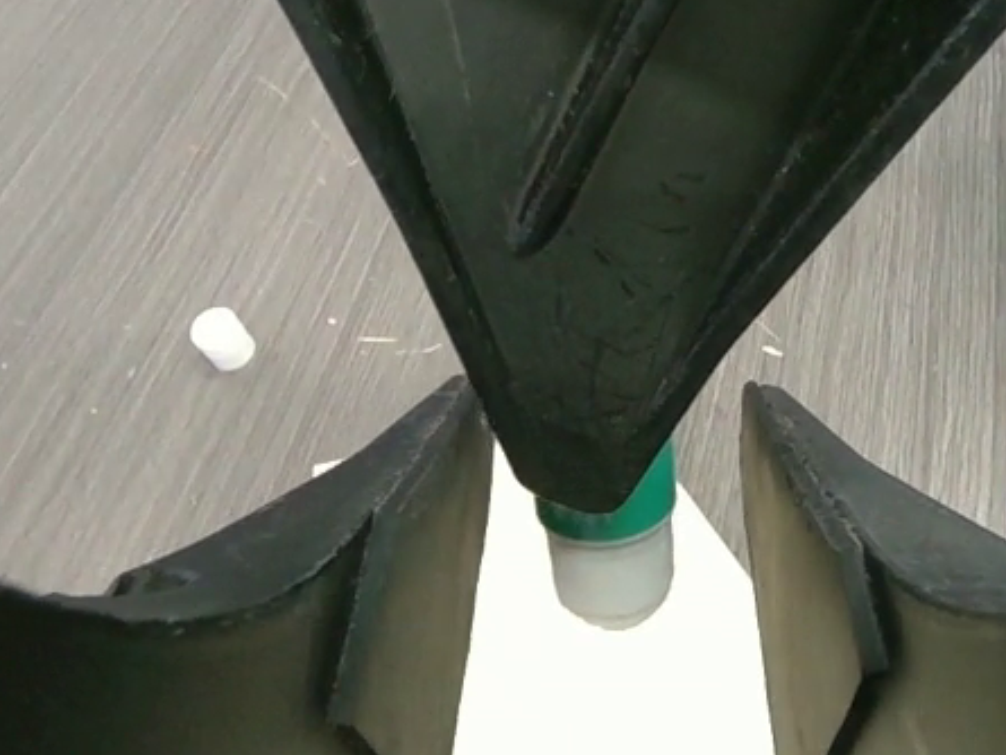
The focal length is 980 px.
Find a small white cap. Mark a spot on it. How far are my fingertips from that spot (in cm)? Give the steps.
Where the fingertips would meet: at (613, 404), depth ≈ 14.9 cm
Small white cap: at (613, 575), depth ≈ 12.5 cm
Ahead = object depth - fingertip depth = 12.5 - 14.9 = -2.4 cm
Right of the fingertips ≈ 0.0 cm
Down from the fingertips ≈ 1.9 cm
Straight-line distance = √(ahead² + right² + down²) = √((-2.4)² + 0.0² + 1.9²) = 3.1 cm
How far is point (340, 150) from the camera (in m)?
0.495
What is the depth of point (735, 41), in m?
0.083
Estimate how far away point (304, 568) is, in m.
0.078
